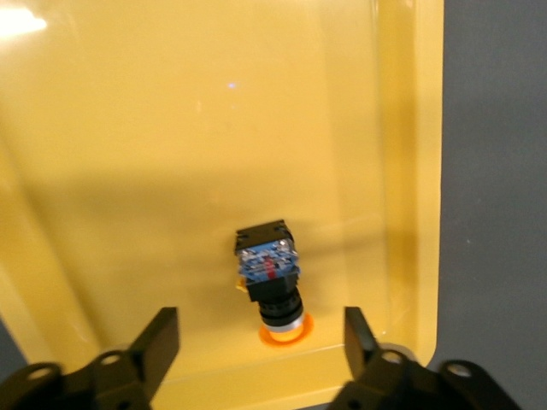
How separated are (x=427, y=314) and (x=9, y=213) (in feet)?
0.884

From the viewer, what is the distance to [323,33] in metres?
0.180

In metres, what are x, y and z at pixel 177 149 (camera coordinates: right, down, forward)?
(-0.058, -0.034, 0.194)

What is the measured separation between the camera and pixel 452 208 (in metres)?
0.232

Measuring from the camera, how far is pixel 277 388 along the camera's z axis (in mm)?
248

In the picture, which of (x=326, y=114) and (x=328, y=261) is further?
(x=328, y=261)

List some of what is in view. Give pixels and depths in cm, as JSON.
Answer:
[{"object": "orange-yellow cap", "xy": [288, 333], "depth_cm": 21.4}]

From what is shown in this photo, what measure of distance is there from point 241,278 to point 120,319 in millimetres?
92

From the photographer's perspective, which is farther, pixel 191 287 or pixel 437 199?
pixel 191 287

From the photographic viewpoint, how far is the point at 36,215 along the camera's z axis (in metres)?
0.196

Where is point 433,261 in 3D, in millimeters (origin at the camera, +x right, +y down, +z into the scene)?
(103, 36, 215)

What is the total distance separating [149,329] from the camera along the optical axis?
13.2 cm

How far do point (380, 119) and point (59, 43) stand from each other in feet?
0.591

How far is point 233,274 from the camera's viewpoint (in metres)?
0.229

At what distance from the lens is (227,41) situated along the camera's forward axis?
176mm

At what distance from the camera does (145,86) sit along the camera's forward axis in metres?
0.180

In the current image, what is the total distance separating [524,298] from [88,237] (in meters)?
0.333

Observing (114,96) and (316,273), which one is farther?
(316,273)
